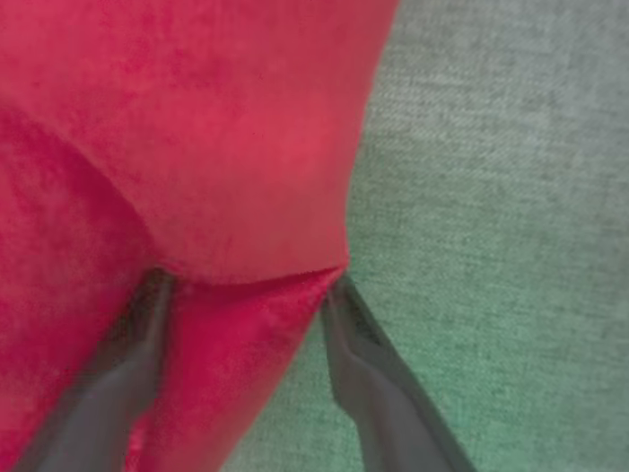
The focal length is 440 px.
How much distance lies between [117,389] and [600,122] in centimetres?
10.3

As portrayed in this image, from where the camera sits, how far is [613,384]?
10.1 cm

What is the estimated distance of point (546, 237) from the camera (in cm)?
9.6

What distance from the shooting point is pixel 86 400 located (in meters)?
0.066

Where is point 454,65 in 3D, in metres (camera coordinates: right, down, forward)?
(0.027, -0.033, 0.091)

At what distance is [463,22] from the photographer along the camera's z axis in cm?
9.1

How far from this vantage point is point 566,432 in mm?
103

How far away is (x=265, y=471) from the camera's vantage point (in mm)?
102

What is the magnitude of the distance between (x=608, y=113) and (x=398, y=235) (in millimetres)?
46

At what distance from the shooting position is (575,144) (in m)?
0.094

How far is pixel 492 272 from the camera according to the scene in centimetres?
9.7

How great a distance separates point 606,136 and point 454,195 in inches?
1.19

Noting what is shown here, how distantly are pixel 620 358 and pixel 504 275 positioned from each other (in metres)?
0.030

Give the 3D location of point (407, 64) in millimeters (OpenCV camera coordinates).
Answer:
(18, -34, 91)

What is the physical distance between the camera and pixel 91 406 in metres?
0.066

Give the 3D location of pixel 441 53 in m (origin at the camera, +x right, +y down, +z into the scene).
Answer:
(0.024, -0.036, 0.091)

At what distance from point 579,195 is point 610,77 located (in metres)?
0.023

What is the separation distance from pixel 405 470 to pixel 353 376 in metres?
0.019
